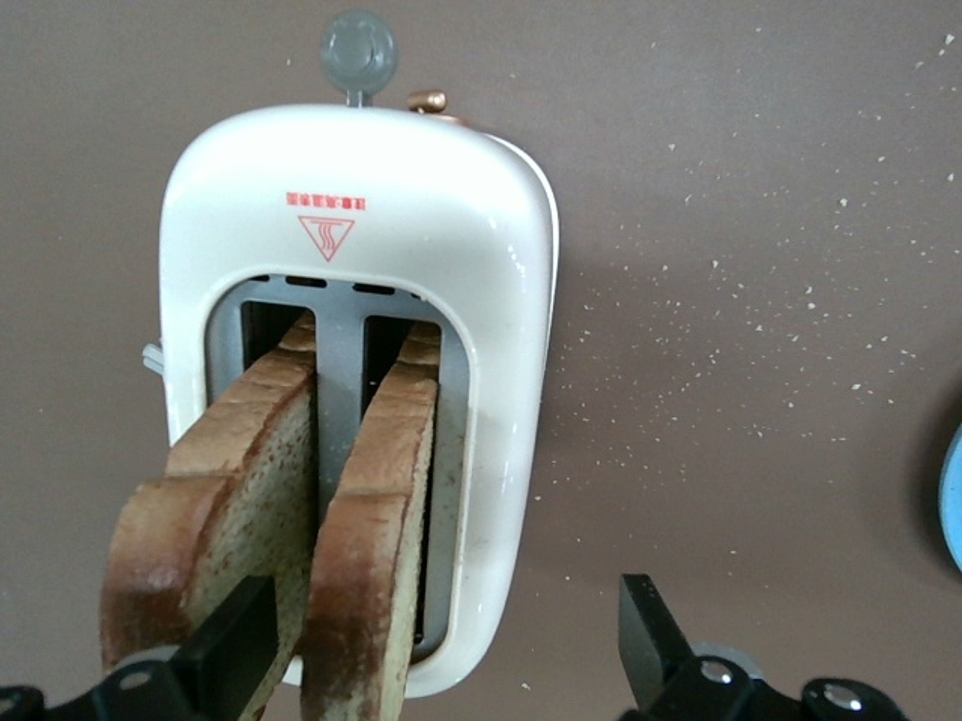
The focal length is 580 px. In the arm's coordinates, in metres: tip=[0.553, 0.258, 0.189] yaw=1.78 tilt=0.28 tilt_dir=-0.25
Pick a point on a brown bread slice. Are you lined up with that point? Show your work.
Brown bread slice: pixel (229, 514)
Spot straight below the gripper: (468, 514)
Offset right in the image ≈ -0.054 m
Offset up in the image ≈ 0.030 m
Image right, in the arm's axes = (cos(yaw), sin(yaw)) = (cos(1.78), sin(1.78)) = (-0.208, 0.978)
Image up, in the arm's axes = (-sin(yaw), cos(yaw)) = (-0.978, -0.208)
Move = offset right * image right + offset up * image up = -0.054 * (-0.208, 0.978) + 0.030 * (-0.978, -0.208) = (-0.018, -0.059) m
Goal = tip + move = (0.553, 0.258) + (-0.018, -0.059) = (0.535, 0.199) m
Length of the move = sqrt((-0.018)^2 + (-0.059)^2) = 0.062 m
Lined up (within 0.02 m)? 0.062 >= 0.02, so no
